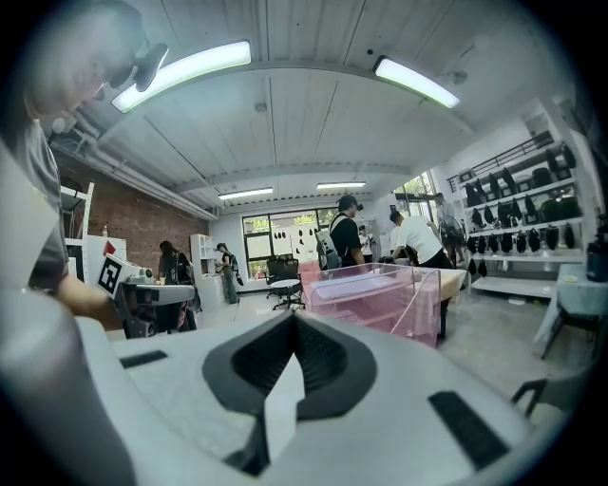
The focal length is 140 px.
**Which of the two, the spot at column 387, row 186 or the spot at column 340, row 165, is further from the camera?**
spot at column 387, row 186

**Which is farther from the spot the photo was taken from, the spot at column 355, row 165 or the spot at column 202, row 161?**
spot at column 355, row 165

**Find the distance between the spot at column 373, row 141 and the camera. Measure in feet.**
6.8

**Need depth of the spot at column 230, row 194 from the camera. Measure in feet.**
9.1

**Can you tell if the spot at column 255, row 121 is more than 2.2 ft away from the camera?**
yes

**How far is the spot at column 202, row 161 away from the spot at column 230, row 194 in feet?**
2.8

